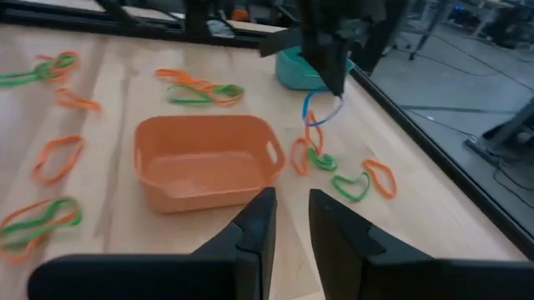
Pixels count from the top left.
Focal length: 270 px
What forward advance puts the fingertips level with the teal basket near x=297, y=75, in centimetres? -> 44.4
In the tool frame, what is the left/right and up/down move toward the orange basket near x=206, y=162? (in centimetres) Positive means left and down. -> [8.9, 8.0]
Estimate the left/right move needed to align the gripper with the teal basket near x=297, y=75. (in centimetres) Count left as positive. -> -4.5
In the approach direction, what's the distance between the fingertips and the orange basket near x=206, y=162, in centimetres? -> 22.3
